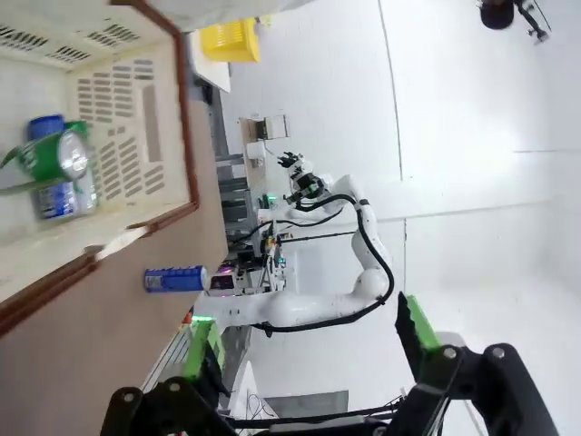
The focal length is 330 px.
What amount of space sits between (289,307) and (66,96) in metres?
0.895

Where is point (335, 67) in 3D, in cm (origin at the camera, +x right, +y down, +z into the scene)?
(59.7, -210.1, 404.7)

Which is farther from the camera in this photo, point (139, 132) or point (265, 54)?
point (265, 54)

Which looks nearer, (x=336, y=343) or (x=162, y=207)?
(x=162, y=207)

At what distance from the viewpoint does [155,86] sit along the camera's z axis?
0.394m

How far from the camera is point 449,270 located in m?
4.577

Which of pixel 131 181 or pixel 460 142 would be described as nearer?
pixel 131 181

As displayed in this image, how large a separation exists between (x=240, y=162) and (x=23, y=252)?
273.2 cm

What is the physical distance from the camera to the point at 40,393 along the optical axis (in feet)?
0.946

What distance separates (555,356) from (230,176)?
4414mm

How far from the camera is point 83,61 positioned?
14.53 inches

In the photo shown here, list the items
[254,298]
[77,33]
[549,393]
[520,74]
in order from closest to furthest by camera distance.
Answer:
1. [77,33]
2. [254,298]
3. [549,393]
4. [520,74]

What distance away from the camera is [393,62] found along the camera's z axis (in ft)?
12.825

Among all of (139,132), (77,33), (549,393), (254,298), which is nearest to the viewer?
(77,33)

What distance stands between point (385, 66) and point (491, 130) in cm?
176.0

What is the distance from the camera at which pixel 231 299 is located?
1160 millimetres

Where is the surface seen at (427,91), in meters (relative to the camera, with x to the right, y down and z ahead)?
(1.844, -1.803, 3.948)

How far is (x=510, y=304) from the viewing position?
12.223 ft

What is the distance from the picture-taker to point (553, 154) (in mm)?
3810

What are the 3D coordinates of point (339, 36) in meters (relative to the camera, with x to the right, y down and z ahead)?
(0.661, -2.527, 3.907)

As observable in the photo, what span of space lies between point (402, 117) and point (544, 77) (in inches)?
98.06

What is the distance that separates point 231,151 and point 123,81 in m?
4.320

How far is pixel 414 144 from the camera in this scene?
4189mm
